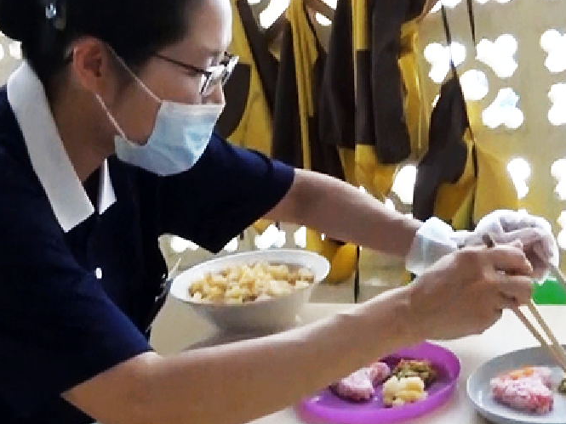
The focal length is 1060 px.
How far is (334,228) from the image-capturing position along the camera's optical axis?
174cm

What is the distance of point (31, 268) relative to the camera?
3.75 ft

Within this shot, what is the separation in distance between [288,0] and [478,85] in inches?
18.3

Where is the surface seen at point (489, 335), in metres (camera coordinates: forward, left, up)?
(1.53, -0.30, -0.18)

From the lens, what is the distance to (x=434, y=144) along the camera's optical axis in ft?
7.48

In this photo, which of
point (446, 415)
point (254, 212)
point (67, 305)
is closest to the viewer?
point (67, 305)

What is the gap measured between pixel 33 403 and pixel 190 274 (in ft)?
2.03

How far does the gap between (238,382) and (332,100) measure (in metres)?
1.23

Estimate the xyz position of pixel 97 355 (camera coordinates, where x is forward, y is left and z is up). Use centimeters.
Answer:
(113, 20, -15)

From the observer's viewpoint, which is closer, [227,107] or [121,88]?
[121,88]

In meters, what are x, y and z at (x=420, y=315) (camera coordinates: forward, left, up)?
(1.22, -0.16, -0.12)

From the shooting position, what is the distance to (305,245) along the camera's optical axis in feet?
8.20

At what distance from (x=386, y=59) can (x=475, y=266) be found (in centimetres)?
105

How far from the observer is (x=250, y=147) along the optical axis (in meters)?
2.47

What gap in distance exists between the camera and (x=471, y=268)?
123 cm

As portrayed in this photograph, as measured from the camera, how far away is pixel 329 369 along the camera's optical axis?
1.20 metres

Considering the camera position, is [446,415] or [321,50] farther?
[321,50]

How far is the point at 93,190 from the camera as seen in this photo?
147cm

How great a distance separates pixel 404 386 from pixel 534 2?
1.14 metres

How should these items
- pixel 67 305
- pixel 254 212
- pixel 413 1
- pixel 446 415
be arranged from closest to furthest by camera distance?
1. pixel 67 305
2. pixel 446 415
3. pixel 254 212
4. pixel 413 1

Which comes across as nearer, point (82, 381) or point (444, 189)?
point (82, 381)

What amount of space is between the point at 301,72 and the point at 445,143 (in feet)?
1.19

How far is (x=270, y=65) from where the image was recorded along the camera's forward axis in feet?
7.97
